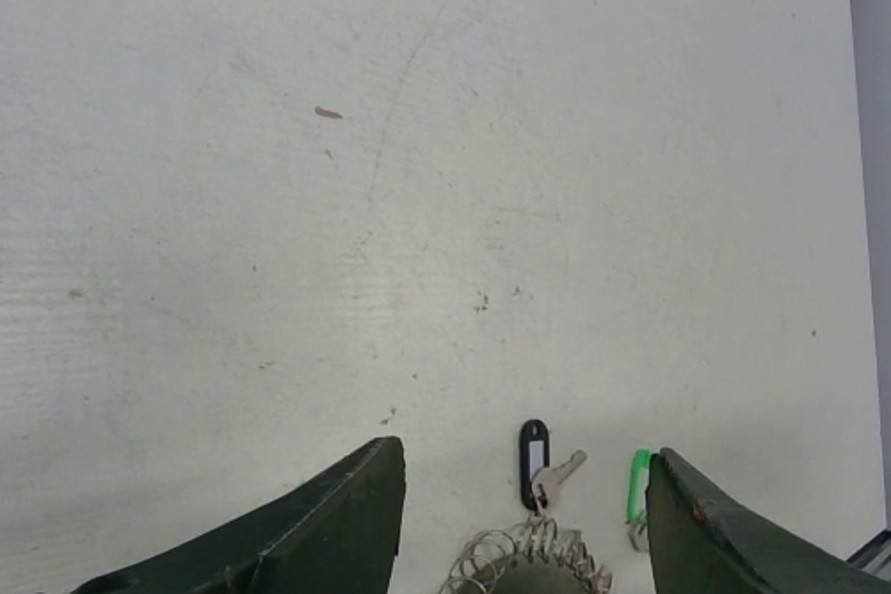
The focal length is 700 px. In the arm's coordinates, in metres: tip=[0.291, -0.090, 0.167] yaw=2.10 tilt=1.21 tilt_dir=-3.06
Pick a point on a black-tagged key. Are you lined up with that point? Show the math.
Black-tagged key: pixel (534, 463)
Where the gripper would land if lowered vertically: (219, 456)
Offset right in the image ≈ 0.168 m
Offset up in the image ≈ -0.001 m
Image right, in the arm's axes = (cos(yaw), sin(yaw)) = (cos(2.10), sin(2.10)) = (-0.505, 0.863)
Image up, in the arm's axes = (-sin(yaw), cos(yaw)) = (-0.863, -0.505)
Move = offset right · image right + offset up · image up = 0.168 · (-0.505, 0.863) + (-0.001) · (-0.863, -0.505) = (-0.084, 0.145) m
Target = tip + move = (0.291, -0.090) + (-0.084, 0.145) = (0.207, 0.055) m
Length of the move = √((-0.084)² + 0.145²) = 0.168 m
Lined up (within 0.02 m)? 0.168 ≥ 0.02, so no
